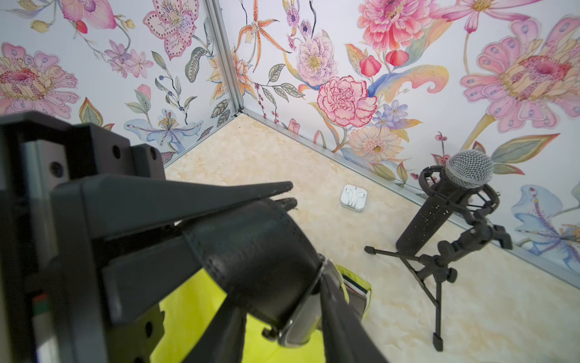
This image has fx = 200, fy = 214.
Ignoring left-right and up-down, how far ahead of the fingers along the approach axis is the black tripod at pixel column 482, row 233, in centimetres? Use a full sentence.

The along-axis distance from the fingertips to the black tripod at pixel column 482, row 233 works out to 12.7 centimetres.

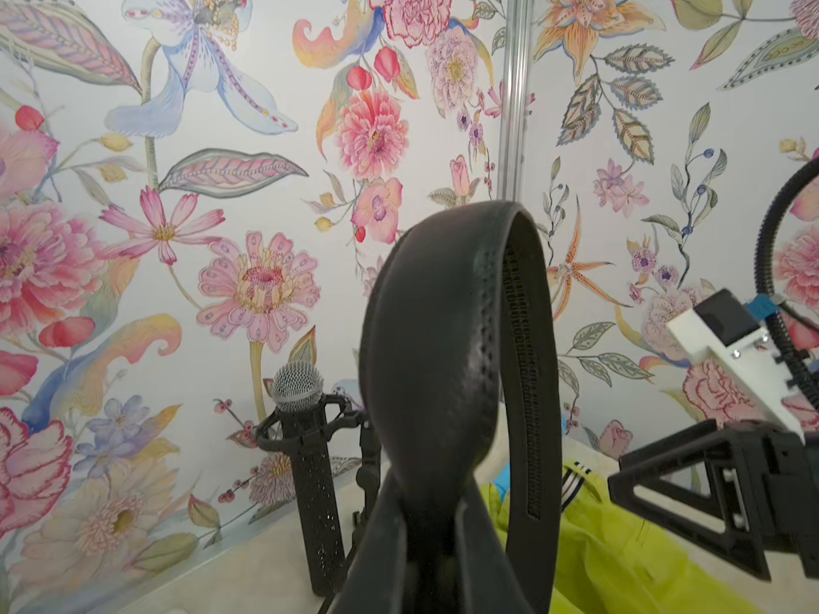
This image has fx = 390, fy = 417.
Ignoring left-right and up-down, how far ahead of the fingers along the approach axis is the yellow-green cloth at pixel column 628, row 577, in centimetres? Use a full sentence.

The along-axis distance from the fingertips to the yellow-green cloth at pixel column 628, row 577 works out to 12.0 centimetres.

